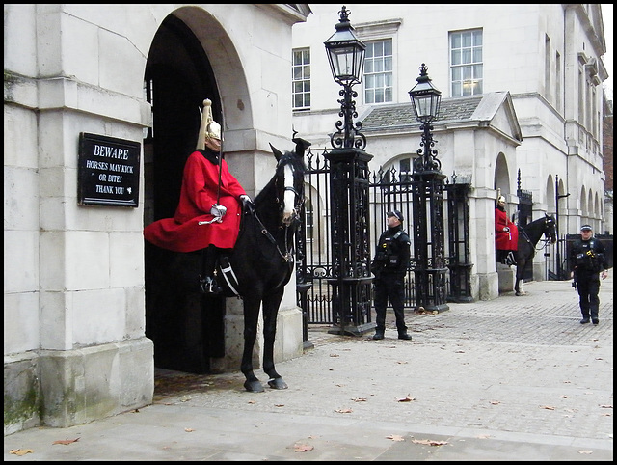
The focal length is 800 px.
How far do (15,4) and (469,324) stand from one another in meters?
10.0

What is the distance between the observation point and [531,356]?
10.6 m

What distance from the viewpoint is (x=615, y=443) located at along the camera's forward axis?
552cm

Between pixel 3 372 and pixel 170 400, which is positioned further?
pixel 170 400

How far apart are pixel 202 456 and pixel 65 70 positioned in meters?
3.41

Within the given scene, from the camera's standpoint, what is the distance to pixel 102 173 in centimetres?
705

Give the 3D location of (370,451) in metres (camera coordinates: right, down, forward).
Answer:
(0.45, 1.58, 5.77)

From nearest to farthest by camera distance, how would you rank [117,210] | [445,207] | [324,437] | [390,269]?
[324,437] → [117,210] → [390,269] → [445,207]

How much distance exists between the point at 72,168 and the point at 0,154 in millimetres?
616

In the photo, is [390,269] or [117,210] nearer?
[117,210]

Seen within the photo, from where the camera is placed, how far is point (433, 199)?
16.9 meters

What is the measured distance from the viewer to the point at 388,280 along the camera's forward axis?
40.1ft

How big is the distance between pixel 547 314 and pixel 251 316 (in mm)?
9515

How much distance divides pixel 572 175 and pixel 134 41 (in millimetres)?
31014

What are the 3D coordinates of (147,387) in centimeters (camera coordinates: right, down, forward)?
(-152, 146, 753)

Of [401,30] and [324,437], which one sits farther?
[401,30]

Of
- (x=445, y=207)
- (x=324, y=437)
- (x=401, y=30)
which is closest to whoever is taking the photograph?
(x=324, y=437)

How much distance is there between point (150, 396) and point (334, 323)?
5843 millimetres

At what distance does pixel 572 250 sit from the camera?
14609 mm

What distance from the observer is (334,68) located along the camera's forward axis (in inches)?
510

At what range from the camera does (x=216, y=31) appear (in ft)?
29.7

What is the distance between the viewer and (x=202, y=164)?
828cm

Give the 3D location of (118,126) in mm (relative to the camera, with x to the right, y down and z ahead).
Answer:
(-1750, -970, 7320)
